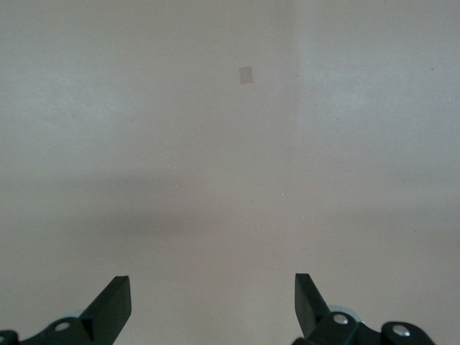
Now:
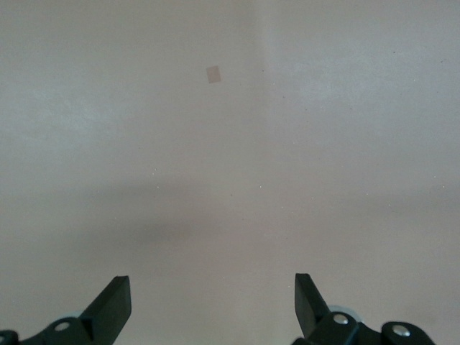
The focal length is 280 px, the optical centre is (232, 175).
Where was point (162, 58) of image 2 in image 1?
[195, 54]
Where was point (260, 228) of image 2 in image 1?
[278, 237]
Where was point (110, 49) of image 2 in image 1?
[141, 39]
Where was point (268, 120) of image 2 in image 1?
[297, 127]
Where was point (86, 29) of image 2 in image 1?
[118, 17]
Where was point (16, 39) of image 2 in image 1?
[44, 21]
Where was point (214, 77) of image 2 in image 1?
[246, 78]
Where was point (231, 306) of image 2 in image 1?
[239, 315]
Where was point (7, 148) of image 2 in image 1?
[23, 132]
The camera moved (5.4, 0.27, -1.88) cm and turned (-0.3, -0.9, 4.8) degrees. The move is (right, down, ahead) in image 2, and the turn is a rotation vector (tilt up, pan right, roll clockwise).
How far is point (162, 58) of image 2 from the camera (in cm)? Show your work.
Same point in image 1: (195, 54)
Lens distortion: small
With the camera's turn undone = (195, 54) rotated by (0.3, 0.9, -4.8) degrees = (189, 56)
Shift in x = 189 − 162 = 27 px
Pixels from centre = 189 − 232 = -43 px
Depth = (focal length × move right − pixels from centre × move ahead) / shift = (280 × 5.4 − (-43) × (-1.88)) / 27 = (1512 − 80.84) / 27 = 1431.16 / 27 = 53.0 cm
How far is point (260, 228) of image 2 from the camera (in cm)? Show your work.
Same point in image 1: (278, 237)
Lens distortion: small
With the camera's turn undone = (278, 237) rotated by (0.3, 0.9, -4.8) degrees = (287, 231)
Shift in x = 287 − 260 = 27 px
Pixels from centre = 287 − 232 = 55 px
Depth = (focal length × move right − pixels from centre × move ahead) / shift = (280 × 5.4 − 55 × (-1.88)) / 27 = (1512 − (-103.4)) / 27 = 1615.4 / 27 = 59.8 cm
